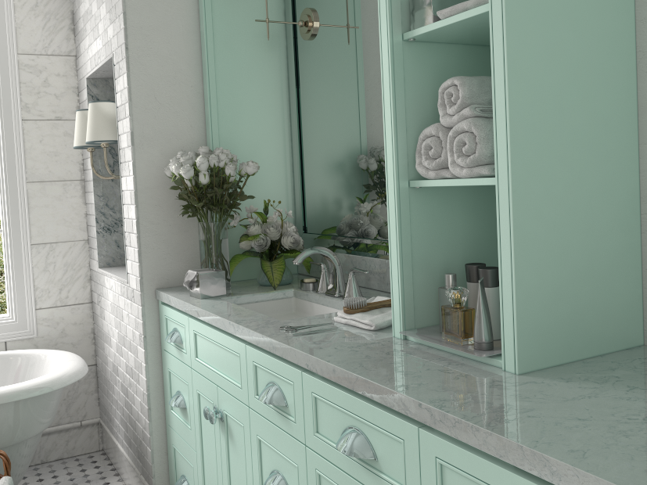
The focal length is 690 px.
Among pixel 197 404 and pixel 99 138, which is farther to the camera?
pixel 99 138

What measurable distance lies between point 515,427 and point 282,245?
6.29 feet

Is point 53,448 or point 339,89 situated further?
point 53,448

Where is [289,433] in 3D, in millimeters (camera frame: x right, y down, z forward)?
(-99, 558, 2048)

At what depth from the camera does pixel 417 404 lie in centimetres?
146

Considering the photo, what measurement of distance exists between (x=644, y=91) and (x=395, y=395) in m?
0.99

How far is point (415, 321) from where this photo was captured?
2.01 meters

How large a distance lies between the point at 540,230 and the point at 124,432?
2.81 meters

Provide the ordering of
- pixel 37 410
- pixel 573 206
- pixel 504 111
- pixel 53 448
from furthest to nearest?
pixel 53 448 → pixel 37 410 → pixel 573 206 → pixel 504 111

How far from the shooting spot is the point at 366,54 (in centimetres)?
281

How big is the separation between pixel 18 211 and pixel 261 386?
247 centimetres

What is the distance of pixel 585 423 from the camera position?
1289mm

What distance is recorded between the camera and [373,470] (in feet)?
5.42

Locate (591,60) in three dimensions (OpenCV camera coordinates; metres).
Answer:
(0.65, -0.44, 1.67)

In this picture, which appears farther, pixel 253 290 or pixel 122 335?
pixel 122 335

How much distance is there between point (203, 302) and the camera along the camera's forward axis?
2.79 m

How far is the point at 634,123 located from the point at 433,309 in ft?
2.42

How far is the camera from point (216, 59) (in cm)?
323

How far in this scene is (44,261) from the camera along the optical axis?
4098 mm

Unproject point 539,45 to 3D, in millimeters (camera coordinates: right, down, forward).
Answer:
(497, -453, 1587)

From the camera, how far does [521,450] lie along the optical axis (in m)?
1.21

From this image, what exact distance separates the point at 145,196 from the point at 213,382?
1005 mm

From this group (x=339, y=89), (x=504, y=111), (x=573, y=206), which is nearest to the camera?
(x=504, y=111)
